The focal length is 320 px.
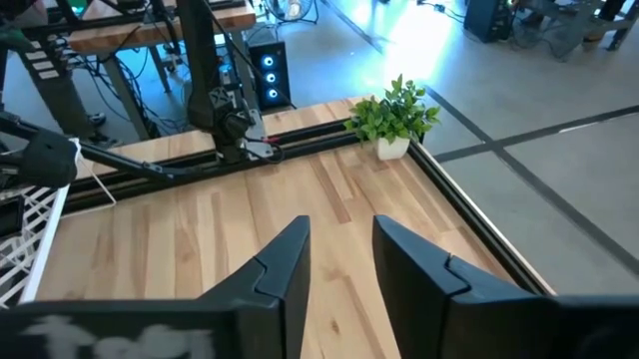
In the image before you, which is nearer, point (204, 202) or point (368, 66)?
point (204, 202)

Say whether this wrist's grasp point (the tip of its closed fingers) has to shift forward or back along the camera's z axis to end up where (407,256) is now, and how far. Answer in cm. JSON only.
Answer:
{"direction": "back", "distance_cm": 3.3}

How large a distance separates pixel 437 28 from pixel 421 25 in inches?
6.90

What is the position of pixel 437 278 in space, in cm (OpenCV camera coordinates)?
(2.4, 2.0, 6.5)

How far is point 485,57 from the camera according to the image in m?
2.921

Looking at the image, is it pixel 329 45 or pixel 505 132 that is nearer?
pixel 505 132

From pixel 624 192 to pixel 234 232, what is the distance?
209.4 centimetres

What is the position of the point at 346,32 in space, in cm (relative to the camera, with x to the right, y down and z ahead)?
(31.2, -154.8, 347.0)

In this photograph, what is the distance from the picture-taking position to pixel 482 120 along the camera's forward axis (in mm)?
2228

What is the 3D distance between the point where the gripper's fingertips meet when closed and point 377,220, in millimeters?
13

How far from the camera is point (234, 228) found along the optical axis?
57.7 centimetres

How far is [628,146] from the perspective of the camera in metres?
1.957

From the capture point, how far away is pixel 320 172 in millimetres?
675

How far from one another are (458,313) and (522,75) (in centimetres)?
319.9

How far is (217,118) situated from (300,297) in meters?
0.551

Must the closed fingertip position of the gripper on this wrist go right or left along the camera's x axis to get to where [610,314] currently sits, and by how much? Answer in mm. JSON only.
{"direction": "right", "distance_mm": 22}

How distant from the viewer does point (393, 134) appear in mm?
605

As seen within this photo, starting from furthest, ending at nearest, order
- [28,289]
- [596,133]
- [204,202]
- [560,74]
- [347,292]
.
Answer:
[560,74], [596,133], [204,202], [347,292], [28,289]

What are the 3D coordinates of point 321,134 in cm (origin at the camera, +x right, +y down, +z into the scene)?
(1.0, -9.8, 74.9)

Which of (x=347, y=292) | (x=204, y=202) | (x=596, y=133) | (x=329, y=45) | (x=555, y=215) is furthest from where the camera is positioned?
(x=329, y=45)

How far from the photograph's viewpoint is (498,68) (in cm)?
275.5

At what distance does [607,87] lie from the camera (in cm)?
245.4

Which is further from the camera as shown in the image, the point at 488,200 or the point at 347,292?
the point at 488,200

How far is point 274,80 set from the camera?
7.338 ft

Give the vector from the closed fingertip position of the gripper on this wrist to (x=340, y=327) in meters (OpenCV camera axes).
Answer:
(0.021, 0.189, 0.336)

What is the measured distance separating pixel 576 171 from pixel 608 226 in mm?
394

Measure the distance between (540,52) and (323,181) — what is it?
325.9 cm
